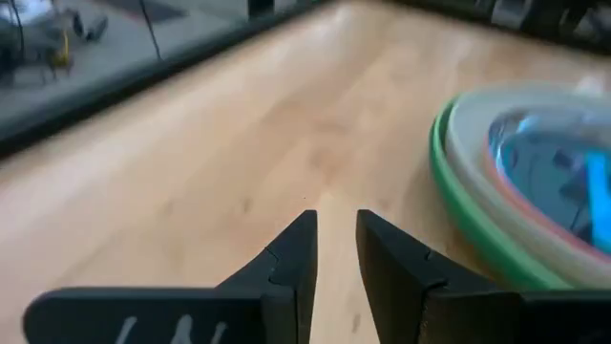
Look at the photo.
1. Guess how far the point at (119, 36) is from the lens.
2370 mm
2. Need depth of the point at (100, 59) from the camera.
2077 mm
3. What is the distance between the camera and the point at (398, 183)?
260 mm
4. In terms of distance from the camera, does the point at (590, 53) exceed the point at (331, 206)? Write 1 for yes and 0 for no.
1
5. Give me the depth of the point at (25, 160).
227 mm
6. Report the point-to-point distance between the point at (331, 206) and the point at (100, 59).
2466 mm
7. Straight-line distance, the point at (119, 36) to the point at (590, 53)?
2810 mm
